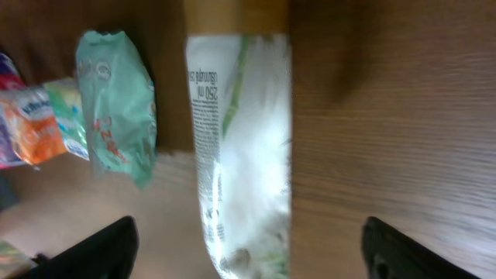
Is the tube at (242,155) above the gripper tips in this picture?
Yes.
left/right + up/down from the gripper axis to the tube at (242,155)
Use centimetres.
It's 0.1 centimetres to the left and 2.3 centimetres up in the gripper's frame.
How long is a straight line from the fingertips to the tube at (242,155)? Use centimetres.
It's 2.9 centimetres.
